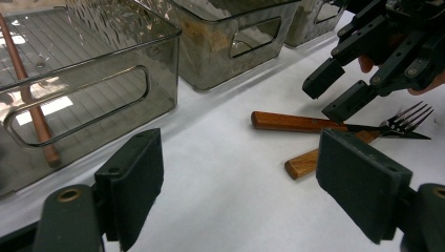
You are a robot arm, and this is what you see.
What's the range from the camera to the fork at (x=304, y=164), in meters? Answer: Roughly 0.187m.
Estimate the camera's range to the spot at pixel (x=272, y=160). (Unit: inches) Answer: Estimated at 7.8in.
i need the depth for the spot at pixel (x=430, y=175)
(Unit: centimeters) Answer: 21.4cm, roughly.
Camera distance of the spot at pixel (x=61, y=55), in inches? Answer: I'd say 9.7in.
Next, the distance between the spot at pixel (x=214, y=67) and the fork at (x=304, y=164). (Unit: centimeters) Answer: About 12.4cm, straight-line.
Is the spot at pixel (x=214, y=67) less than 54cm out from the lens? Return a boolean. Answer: True
